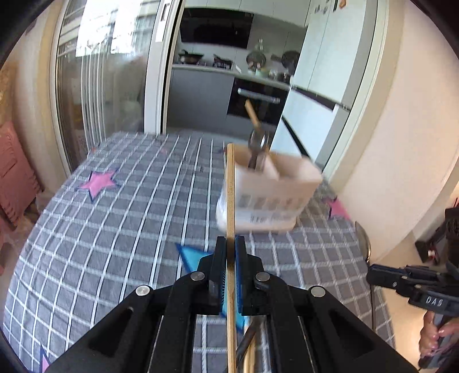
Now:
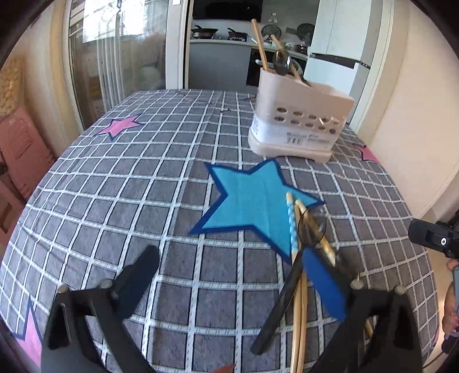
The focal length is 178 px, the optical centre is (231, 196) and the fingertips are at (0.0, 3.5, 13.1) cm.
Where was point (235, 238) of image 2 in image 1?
[200, 316]
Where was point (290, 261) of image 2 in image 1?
[242, 332]
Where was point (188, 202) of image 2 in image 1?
[162, 283]
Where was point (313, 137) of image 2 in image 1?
[276, 215]
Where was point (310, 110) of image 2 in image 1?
[274, 196]
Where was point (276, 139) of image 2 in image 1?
[240, 220]
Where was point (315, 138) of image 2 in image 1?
[278, 215]
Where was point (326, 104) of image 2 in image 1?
[290, 190]
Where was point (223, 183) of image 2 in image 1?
[191, 265]
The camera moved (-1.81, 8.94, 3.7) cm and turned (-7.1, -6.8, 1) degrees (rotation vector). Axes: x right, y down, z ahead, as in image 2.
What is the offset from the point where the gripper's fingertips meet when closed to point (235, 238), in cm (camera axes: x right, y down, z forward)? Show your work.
Match in image 1: (200, 316)
Lens distortion: too large to triangulate
Depth ≈ 17.5 cm
Right of the camera = (x - centre x) · depth / focal length = (235 - 231) · 17.5 / 178 = 0.4 cm
Down from the camera = (y - centre y) · depth / focal length = (238 - 196) · 17.5 / 178 = 4.1 cm
Offset = (right, down, depth) - fingertips = (0.4, 4.1, 17.5) - (0.0, 3.5, 13.1) = (0.4, 0.6, 4.4) cm
Is that point where the fingertips would close? no
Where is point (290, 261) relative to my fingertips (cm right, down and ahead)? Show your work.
Match in image 1: (242, 332)
Lens distortion: too large to triangulate
Depth ≈ 16.3 cm
Right of the camera ≈ 5.9 cm
Down from the camera ≈ 6.5 cm
Offset = (right, down, depth) - fingertips = (5.9, 6.5, 16.3) - (0.0, 3.5, 13.1) = (5.9, 3.0, 3.2) cm
Is that point where the fingertips would close? no
